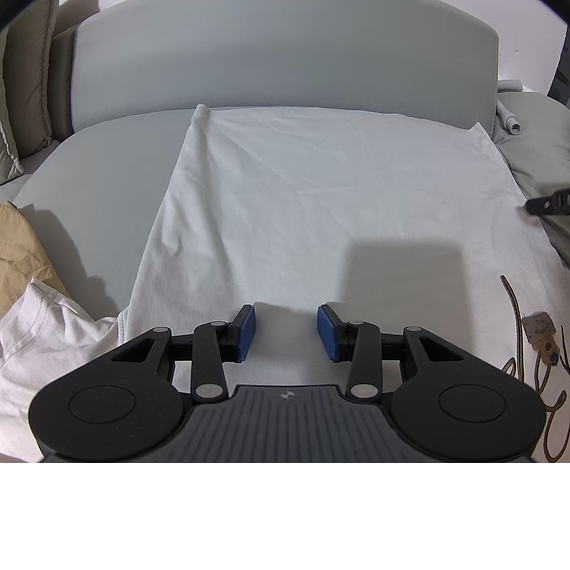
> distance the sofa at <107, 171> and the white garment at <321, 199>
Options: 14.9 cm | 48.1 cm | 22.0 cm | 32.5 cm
22.0 cm
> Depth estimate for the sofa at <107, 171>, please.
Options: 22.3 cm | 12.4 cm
22.3 cm
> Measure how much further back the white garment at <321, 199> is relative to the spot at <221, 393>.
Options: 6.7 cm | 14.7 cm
14.7 cm
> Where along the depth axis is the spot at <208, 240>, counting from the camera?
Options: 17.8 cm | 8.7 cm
17.8 cm
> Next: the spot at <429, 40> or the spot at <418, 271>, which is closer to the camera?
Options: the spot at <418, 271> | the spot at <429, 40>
the spot at <418, 271>
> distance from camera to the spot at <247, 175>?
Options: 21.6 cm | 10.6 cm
21.6 cm
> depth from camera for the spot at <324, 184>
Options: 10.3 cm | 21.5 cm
21.5 cm
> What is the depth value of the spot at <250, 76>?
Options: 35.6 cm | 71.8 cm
35.6 cm
